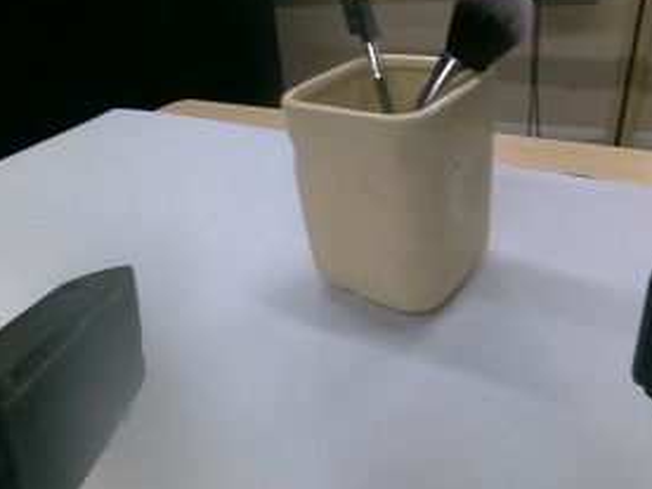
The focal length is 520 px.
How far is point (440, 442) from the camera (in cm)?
20.3
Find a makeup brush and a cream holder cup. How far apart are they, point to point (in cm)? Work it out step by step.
Makeup brush: pixel (492, 17), depth ≈ 21.7 cm
Cream holder cup: pixel (390, 168), depth ≈ 21.4 cm
Gap in the image plane ≈ 7.8 cm
Depth gap = 21.7 - 21.4 = 0.3 cm
Total distance = √(gap in the image plane² + depth gap²) = √(7.8² + 0.3²) = 7.8 cm
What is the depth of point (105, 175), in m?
0.47
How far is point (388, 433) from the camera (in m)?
0.21
